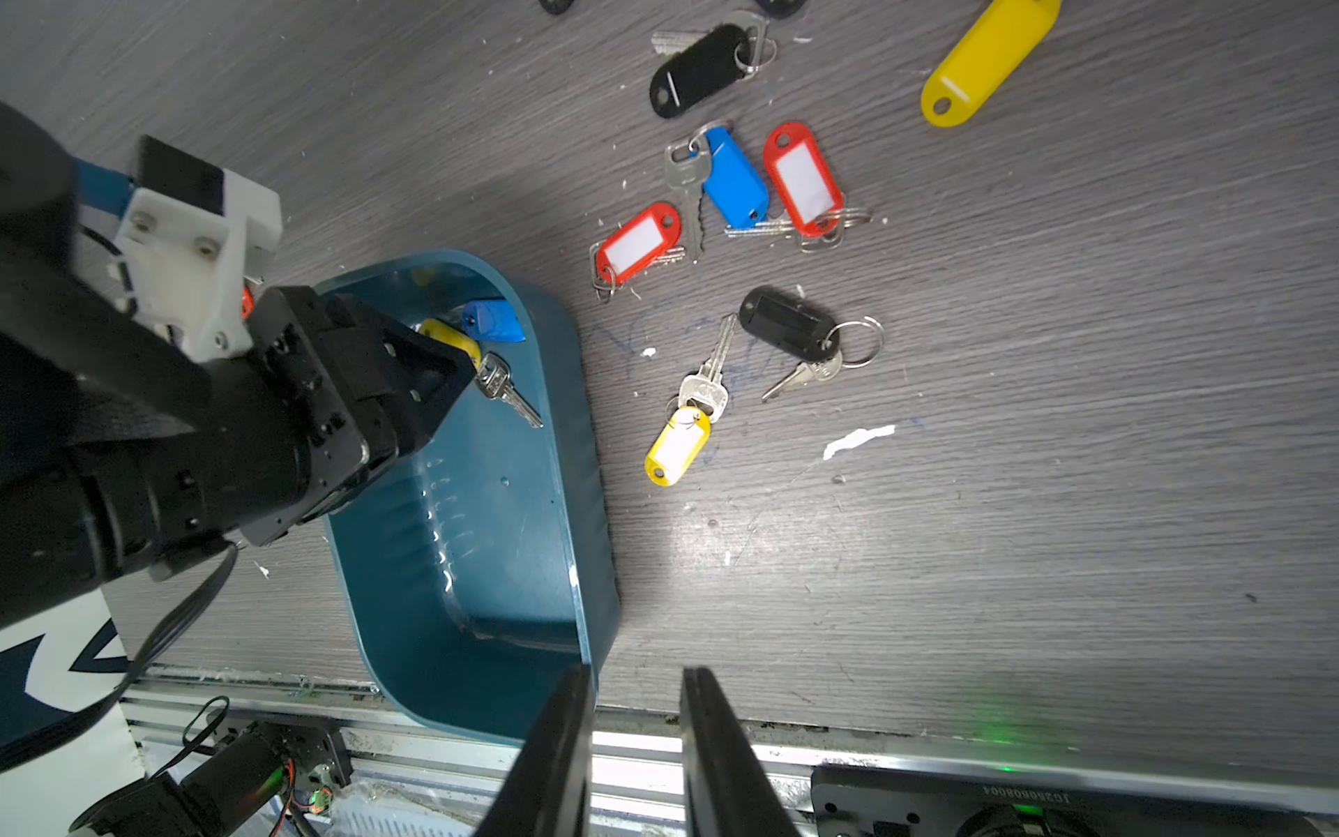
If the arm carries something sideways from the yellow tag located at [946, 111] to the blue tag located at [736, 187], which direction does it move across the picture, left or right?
left
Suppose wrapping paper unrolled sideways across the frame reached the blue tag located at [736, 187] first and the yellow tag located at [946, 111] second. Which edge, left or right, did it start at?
left
